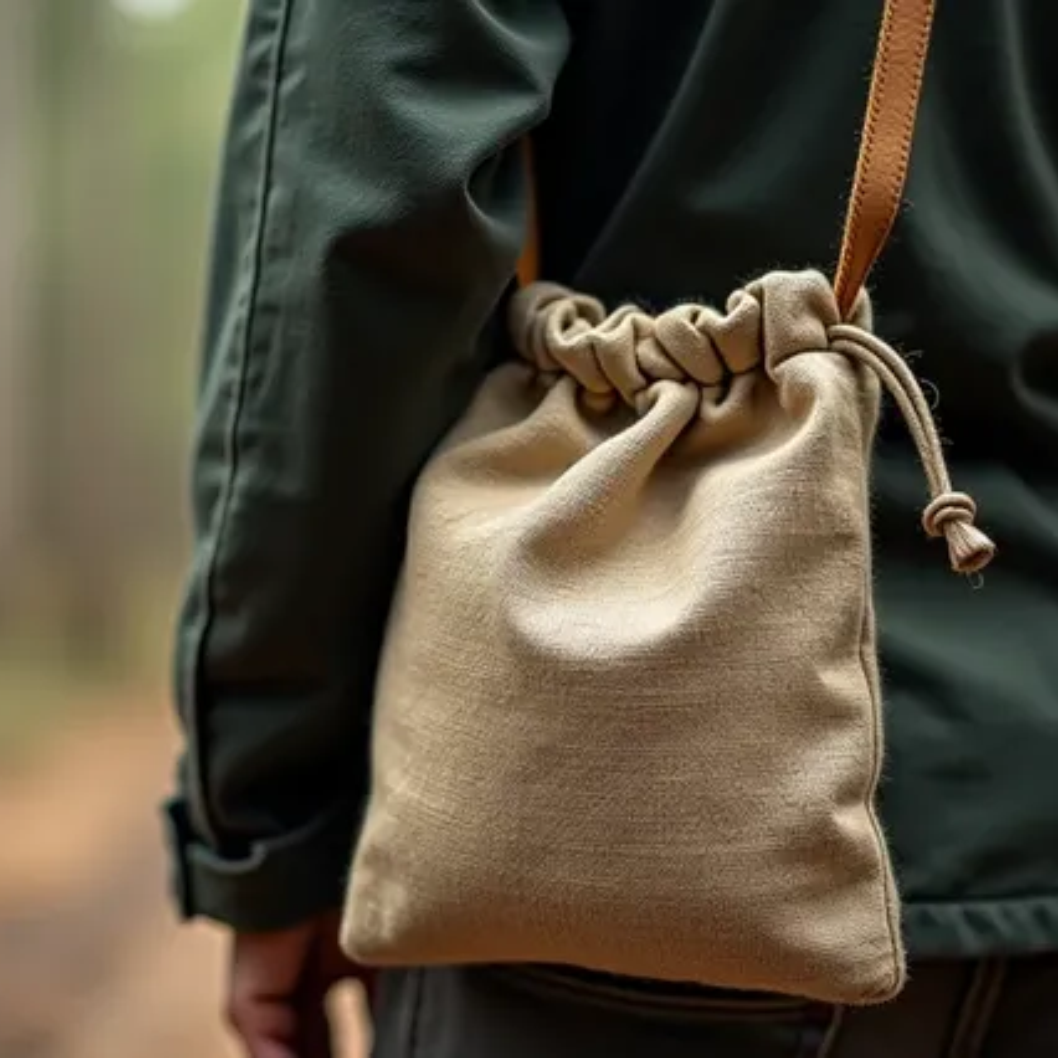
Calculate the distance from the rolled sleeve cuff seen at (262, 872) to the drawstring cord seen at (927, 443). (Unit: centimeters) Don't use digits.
Forty centimetres

